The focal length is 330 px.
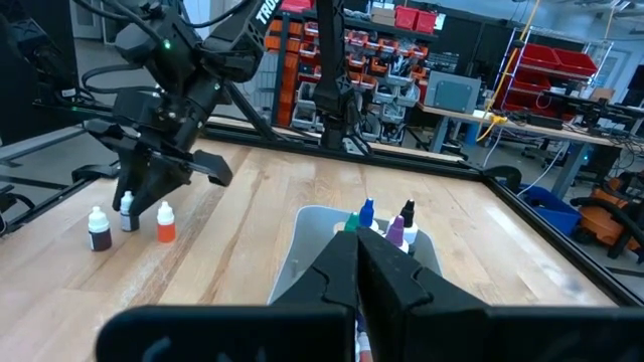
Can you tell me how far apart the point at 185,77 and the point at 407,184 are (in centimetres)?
44.9

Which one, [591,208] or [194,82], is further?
[591,208]

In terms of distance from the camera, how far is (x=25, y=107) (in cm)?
232.3

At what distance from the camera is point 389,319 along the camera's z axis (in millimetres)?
69

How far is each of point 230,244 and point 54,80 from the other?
58.3 centimetres

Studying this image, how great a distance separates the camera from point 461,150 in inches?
140.81

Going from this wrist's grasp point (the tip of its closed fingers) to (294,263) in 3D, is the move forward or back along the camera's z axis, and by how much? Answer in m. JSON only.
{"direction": "forward", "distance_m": 0.227}

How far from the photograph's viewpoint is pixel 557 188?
2.713 m

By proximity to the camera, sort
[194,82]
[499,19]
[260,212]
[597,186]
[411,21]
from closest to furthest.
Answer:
[194,82] → [260,212] → [411,21] → [597,186] → [499,19]

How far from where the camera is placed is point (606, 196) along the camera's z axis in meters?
2.305

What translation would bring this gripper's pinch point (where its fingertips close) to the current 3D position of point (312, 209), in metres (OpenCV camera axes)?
(-0.022, 0.009, 0.224)

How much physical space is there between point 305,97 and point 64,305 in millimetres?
2094

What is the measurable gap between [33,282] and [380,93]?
2.089 metres

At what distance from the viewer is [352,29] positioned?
82.92 inches

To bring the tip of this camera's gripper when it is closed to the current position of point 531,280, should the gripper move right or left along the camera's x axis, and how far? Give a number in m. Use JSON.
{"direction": "right", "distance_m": 0.266}

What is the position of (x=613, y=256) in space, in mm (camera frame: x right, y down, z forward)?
(2005, 512, 2238)

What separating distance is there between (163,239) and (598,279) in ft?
1.875

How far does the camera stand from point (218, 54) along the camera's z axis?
401 mm

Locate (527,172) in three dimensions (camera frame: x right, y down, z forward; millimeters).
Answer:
(2105, -109, 3343)

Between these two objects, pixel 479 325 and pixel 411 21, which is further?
pixel 411 21

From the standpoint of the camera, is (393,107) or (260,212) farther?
(393,107)

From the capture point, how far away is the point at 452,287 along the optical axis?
65 mm

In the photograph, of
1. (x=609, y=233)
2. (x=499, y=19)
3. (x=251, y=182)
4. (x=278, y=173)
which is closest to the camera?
(x=251, y=182)

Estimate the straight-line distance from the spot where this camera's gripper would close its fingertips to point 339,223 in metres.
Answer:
0.235

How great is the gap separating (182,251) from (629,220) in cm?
276.8

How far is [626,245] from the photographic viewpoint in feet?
7.397

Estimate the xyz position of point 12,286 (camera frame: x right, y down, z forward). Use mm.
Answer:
(-277, 92, 287)
